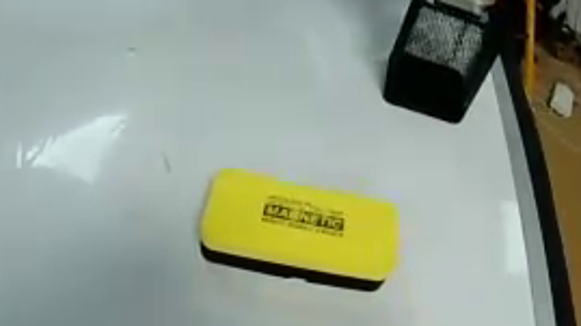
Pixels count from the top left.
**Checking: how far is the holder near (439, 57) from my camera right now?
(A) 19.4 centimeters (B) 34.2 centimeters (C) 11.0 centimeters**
B

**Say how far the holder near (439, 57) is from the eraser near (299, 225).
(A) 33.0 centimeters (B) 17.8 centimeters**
B

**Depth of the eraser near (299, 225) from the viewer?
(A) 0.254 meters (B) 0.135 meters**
A

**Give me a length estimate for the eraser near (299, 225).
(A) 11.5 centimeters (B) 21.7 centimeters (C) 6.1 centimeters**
A

